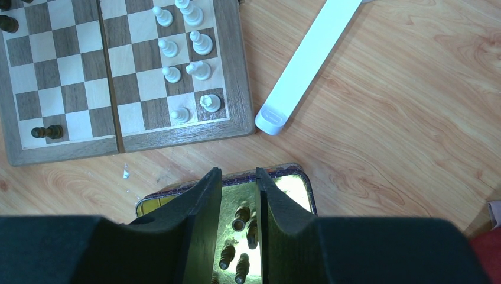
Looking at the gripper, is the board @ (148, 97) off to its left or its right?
left
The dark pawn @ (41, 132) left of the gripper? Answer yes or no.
yes
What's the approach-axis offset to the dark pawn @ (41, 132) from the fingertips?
0.094 meters
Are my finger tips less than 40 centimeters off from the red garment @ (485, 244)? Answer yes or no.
yes
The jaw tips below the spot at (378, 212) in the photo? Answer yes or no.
no
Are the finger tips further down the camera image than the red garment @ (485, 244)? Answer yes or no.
no
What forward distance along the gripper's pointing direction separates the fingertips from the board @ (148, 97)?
0.126 meters
